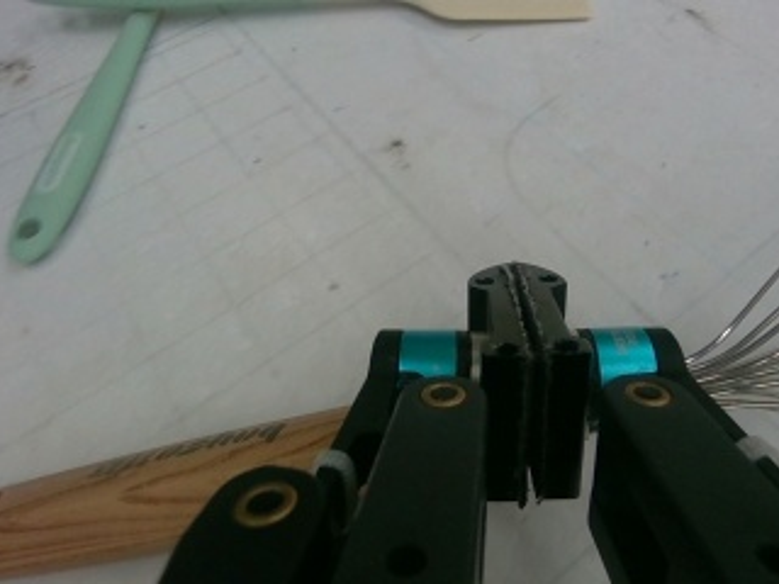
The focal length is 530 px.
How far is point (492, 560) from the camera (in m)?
0.105
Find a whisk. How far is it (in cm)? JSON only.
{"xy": [777, 363], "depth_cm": 12.2}
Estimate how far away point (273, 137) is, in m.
0.169
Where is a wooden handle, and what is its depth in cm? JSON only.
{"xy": [103, 512], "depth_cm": 10.7}
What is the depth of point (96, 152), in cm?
16.4
